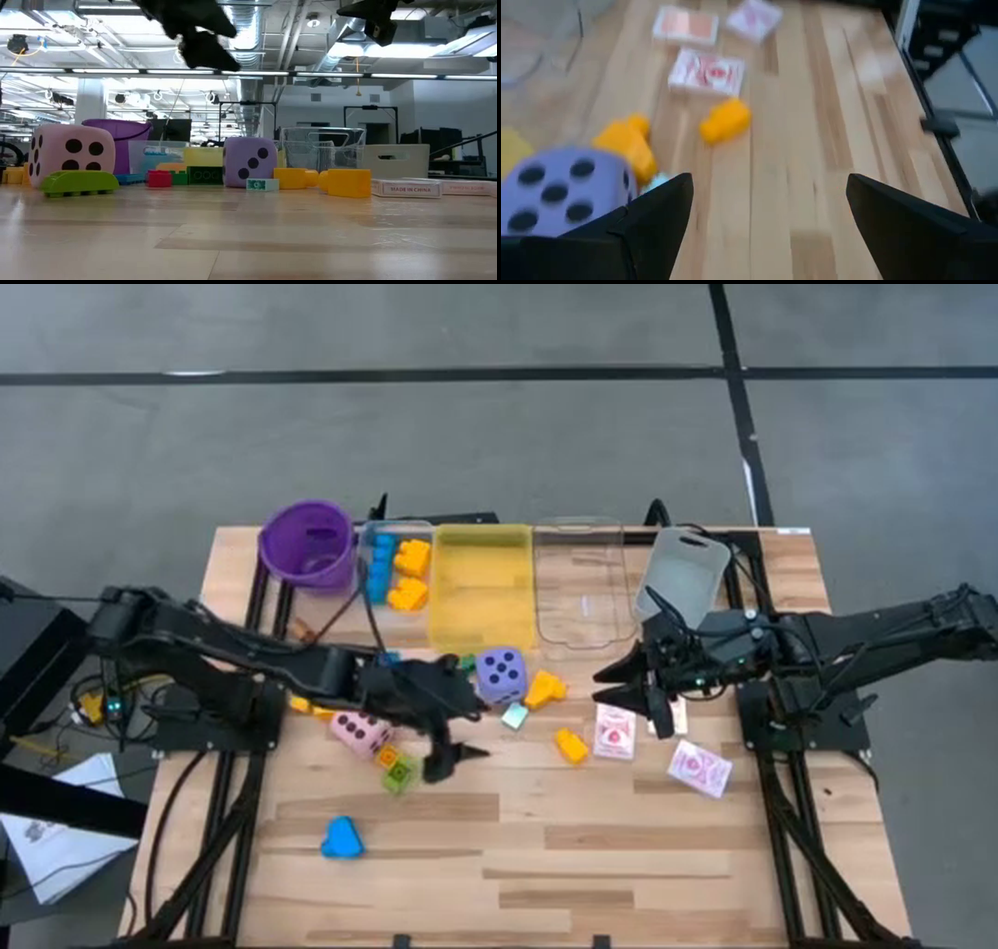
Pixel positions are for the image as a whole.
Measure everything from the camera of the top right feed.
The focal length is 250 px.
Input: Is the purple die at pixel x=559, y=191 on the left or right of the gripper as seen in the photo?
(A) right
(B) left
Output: (B)
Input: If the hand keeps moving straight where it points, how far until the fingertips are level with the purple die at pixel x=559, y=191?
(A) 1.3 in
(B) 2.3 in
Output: (B)
